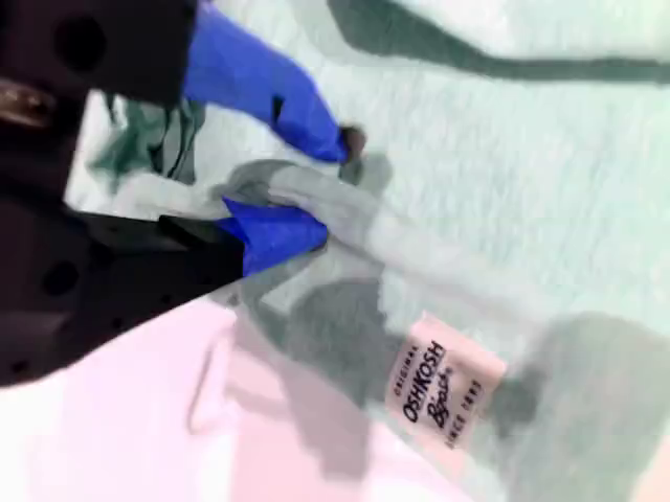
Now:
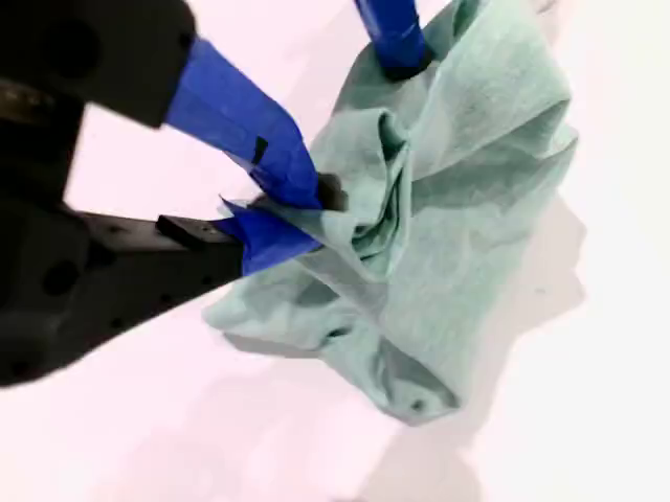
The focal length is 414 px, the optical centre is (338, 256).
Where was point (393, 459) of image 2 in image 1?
[304, 427]
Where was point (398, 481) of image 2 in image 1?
[311, 456]
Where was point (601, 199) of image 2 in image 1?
out of view
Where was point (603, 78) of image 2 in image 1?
out of view
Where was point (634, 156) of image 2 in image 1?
out of view
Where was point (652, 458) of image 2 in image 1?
out of view
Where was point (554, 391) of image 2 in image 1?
[538, 341]
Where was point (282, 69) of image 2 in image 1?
out of view
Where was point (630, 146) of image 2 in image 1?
out of view
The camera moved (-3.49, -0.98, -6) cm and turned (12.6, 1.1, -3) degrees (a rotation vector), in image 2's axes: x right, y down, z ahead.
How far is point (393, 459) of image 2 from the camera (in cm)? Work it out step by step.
Match in image 1: (304, 427)
Lens distortion: small
Without the rotation = (304, 427) rotated by (-12.6, -1.1, 3) degrees = (278, 544)
Shift in x = 278 - 393 = -115 px
Pixels from centre = 278 - 338 = -60 px
Depth = (focal length × move right - pixels from centre × move ahead) / shift = (414 × (-3.49) - (-60) × (-6)) / (-115) = (-1444.86 - 360) / (-115) = -1804.86 / (-115) = 15.7 cm
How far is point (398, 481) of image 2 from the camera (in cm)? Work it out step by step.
Match in image 1: (311, 456)
Lens distortion: small
Without the rotation = (311, 456) rotated by (-12.6, -1.1, 3) degrees = (284, 582)
Shift in x = 284 - 398 = -114 px
Pixels from centre = 284 - 338 = -54 px
Depth = (focal length × move right - pixels from centre × move ahead) / shift = (414 × (-3.49) - (-54) × (-6)) / (-114) = (-1444.86 - 324) / (-114) = -1768.86 / (-114) = 15.5 cm
